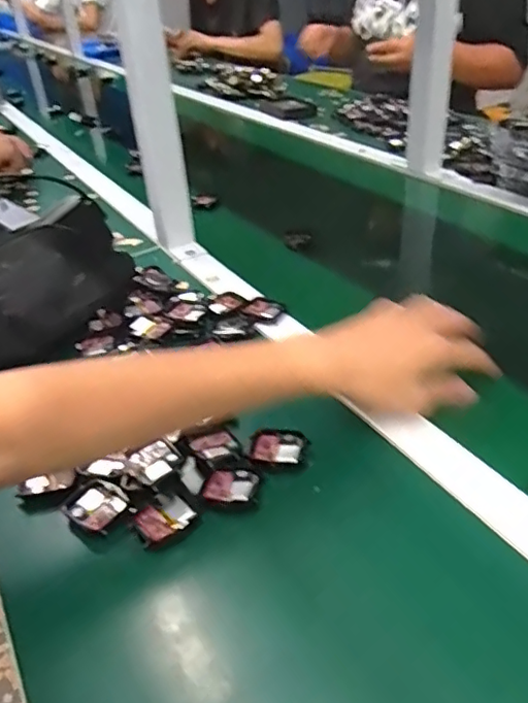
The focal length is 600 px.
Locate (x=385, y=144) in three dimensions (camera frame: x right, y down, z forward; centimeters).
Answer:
(22.8, -39.0, 113.7)

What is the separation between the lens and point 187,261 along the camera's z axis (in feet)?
2.526

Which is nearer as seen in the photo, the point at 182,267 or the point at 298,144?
the point at 182,267

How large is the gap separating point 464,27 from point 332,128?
50.6cm

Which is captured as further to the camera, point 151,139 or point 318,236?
point 318,236

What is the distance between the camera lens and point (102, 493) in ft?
1.472

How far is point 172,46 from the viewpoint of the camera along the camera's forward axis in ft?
6.976

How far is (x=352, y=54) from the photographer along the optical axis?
1677mm

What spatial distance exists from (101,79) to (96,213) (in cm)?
158.0

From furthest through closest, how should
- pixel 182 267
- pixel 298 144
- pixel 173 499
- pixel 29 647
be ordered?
pixel 298 144 → pixel 182 267 → pixel 173 499 → pixel 29 647

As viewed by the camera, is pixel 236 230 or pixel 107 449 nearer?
pixel 107 449

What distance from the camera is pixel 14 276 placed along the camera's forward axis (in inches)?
25.98

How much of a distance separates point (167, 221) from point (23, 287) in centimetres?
21.3

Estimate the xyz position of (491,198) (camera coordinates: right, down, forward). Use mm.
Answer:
(333, -224, 885)

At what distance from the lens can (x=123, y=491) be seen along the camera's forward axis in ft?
1.473

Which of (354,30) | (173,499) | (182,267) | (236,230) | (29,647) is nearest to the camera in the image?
(29,647)

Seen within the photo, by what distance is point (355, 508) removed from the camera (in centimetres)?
43.5

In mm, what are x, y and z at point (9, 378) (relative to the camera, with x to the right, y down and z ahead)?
(-158, 17, 370)

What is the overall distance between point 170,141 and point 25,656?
57.8cm

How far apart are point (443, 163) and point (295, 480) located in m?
0.735

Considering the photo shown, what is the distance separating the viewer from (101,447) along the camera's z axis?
398 millimetres

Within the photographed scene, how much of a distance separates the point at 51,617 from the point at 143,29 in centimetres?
56.8

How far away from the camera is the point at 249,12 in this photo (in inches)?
82.12
